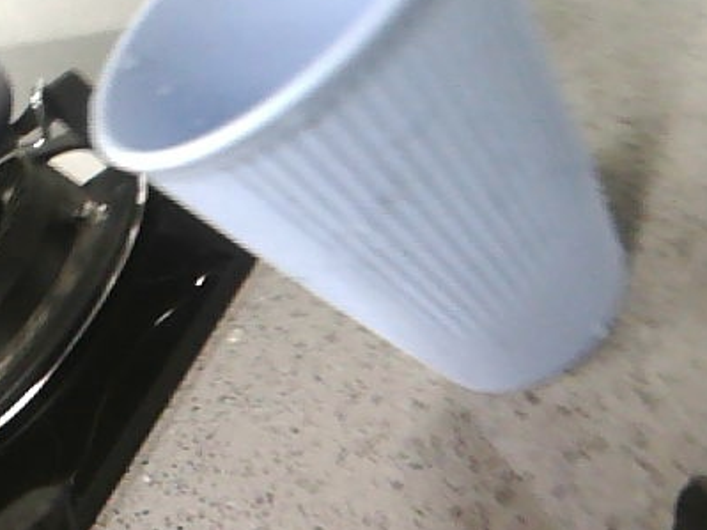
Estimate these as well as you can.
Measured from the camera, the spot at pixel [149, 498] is 26.5 centimeters away.
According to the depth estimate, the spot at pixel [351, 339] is 26.2 centimeters from the camera.
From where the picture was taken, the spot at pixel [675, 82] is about 25.3 centimeters away.
